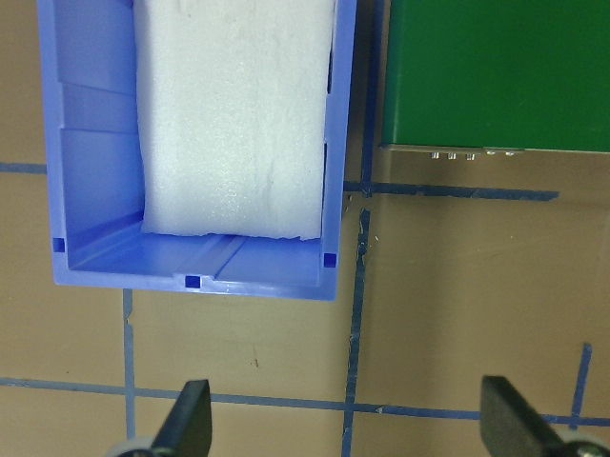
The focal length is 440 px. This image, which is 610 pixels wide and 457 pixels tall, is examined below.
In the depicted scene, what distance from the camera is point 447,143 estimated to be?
34.8 centimetres

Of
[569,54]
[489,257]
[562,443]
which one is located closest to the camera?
[562,443]

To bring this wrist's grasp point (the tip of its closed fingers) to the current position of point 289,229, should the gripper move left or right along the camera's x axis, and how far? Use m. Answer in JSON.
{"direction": "left", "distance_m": 0.029}

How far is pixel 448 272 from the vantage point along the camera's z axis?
44.3 cm

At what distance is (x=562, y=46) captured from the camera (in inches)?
13.06

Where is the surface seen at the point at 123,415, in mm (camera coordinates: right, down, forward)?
(-204, 206, 490)

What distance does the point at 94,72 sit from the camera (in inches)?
13.02

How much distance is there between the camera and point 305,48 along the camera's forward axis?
0.377m

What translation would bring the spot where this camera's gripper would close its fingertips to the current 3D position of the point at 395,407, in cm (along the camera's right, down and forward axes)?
(8.1, 13.3, 31.3)

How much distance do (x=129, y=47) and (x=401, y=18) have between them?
229mm

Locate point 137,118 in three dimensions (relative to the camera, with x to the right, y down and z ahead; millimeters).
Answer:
(-151, -100, 394)

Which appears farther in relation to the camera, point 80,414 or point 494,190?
point 80,414

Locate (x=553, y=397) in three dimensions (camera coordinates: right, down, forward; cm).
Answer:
(25.9, 17.7, 46.5)

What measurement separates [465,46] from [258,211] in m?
0.217

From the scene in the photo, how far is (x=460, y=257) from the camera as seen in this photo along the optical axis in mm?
439

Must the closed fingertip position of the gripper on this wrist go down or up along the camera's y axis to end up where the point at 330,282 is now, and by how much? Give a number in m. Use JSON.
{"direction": "up", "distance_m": 0.021}

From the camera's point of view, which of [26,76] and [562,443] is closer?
[562,443]

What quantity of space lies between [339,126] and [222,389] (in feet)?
1.077

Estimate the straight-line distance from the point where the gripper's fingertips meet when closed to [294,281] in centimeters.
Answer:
15.8

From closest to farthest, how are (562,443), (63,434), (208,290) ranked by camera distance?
(562,443) < (208,290) < (63,434)

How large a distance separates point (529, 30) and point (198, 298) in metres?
0.379

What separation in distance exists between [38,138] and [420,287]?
0.407 metres

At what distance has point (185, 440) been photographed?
0.384ft

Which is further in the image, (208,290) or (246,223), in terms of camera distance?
(246,223)

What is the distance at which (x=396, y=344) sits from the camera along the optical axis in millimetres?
460

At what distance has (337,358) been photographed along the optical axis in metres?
0.465

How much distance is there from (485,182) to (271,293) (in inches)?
9.65
